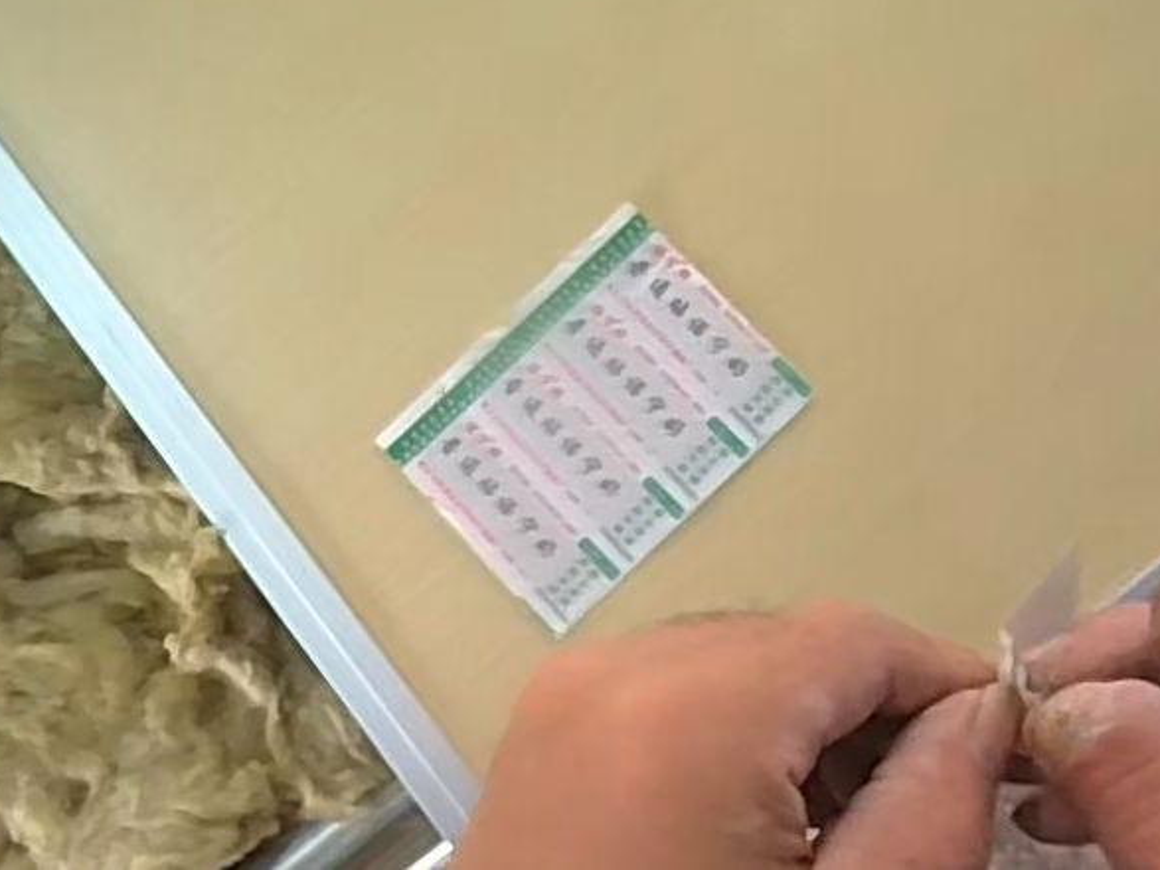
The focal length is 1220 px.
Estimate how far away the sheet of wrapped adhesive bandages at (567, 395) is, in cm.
36.2
